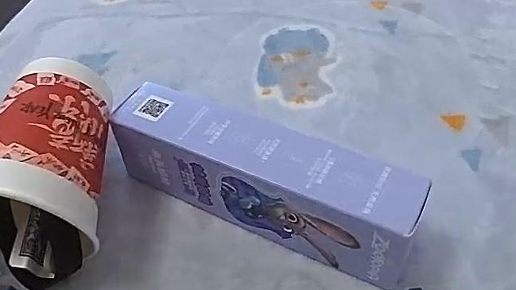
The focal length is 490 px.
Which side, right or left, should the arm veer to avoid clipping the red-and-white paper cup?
Right

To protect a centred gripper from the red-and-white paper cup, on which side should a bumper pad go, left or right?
Left

